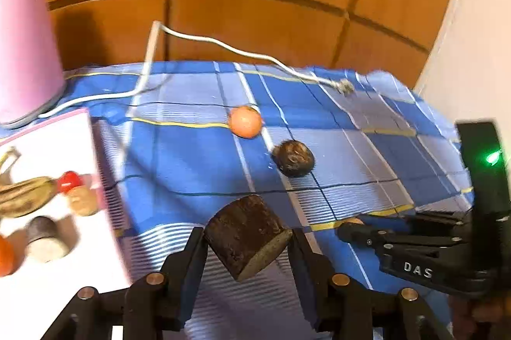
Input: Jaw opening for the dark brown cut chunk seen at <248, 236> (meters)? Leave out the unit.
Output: 0.035
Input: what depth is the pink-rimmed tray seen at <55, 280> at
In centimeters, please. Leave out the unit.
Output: 12.2
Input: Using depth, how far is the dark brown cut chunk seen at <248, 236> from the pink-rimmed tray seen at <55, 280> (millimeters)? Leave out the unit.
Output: 157
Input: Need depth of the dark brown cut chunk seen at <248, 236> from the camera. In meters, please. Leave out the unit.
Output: 0.104
